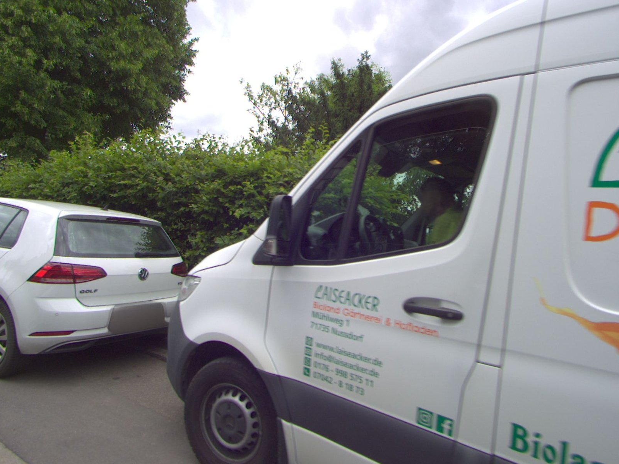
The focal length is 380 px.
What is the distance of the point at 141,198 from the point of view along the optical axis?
5.45 metres

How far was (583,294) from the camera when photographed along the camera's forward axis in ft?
4.13

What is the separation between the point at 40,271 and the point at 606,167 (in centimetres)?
367

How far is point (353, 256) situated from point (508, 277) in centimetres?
74

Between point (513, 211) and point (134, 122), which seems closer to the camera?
point (513, 211)

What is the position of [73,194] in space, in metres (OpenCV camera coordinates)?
(-3.53, -0.54, 5.84)

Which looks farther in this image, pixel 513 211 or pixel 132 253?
pixel 132 253

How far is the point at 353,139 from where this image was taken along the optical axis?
6.24 feet

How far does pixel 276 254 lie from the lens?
1777 millimetres

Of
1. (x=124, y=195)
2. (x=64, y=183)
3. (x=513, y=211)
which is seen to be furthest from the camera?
(x=64, y=183)

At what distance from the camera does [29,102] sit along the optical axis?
1040 cm

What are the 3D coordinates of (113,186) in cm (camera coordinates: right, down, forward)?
(-285, -64, 566)

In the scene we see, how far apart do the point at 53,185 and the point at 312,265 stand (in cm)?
620

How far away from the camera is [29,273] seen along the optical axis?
123 inches

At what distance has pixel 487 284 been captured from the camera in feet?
4.48

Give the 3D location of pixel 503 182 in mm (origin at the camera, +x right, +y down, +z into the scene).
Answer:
(700, -172, 1359)

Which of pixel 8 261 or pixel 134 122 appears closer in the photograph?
pixel 8 261

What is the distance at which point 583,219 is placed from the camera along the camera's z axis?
1314mm

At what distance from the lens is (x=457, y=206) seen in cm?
199

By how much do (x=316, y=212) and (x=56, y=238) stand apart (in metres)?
2.52

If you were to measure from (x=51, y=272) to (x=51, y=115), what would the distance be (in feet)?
35.1

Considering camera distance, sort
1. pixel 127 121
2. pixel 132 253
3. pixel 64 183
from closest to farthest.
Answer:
pixel 132 253 → pixel 64 183 → pixel 127 121

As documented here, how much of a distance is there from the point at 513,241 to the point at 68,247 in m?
3.47
